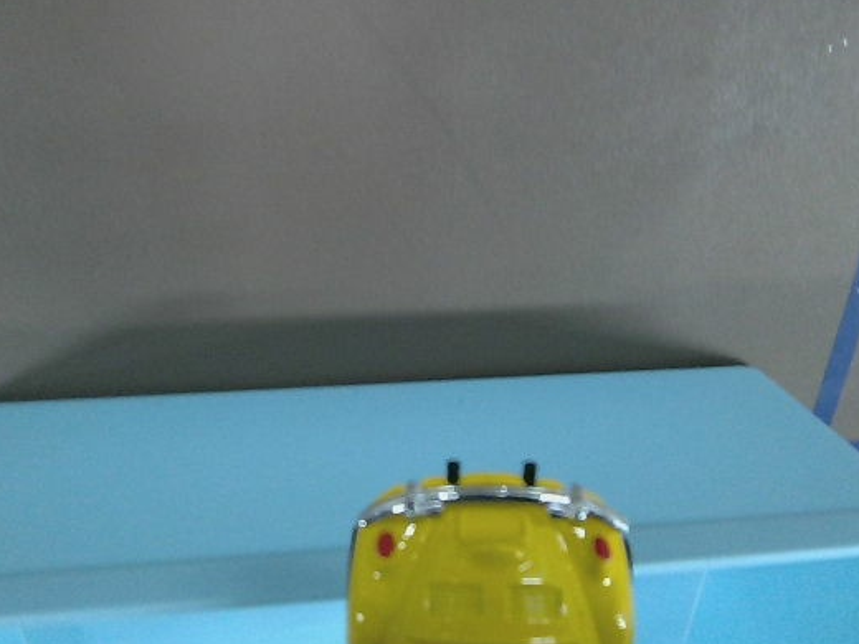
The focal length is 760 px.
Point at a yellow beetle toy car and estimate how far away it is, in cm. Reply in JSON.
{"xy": [489, 578], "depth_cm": 11.3}
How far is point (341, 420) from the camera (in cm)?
25.0
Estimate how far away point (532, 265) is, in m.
0.265
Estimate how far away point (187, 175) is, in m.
0.235
